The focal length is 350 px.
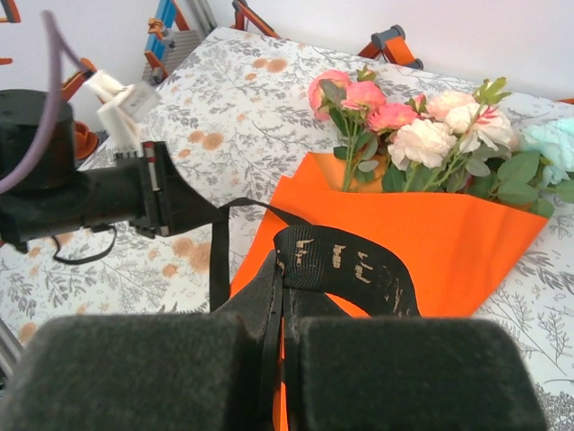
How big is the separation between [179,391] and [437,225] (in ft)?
1.312

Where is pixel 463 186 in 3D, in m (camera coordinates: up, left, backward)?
(0.033, -0.207, -0.417)

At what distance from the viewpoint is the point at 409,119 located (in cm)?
47.3

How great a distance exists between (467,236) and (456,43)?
0.324m

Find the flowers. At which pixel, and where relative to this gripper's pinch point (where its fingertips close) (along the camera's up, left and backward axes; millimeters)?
(421, 135), offset (110, -155, -254)

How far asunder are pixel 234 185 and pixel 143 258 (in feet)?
0.583

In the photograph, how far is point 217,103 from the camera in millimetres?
672

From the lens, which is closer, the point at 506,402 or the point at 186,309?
the point at 506,402

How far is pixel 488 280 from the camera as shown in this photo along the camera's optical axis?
14.95 inches

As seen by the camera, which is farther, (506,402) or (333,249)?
(333,249)

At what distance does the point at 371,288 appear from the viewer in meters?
0.120

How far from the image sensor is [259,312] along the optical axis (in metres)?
0.083

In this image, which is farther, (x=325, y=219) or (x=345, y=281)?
(x=325, y=219)

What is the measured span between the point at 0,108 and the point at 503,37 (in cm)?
57.9

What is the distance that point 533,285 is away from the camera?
387mm

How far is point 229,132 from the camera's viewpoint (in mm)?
625

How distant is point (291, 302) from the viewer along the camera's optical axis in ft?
0.301

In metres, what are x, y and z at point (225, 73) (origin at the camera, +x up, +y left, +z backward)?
(0.285, 0.128, -0.712)
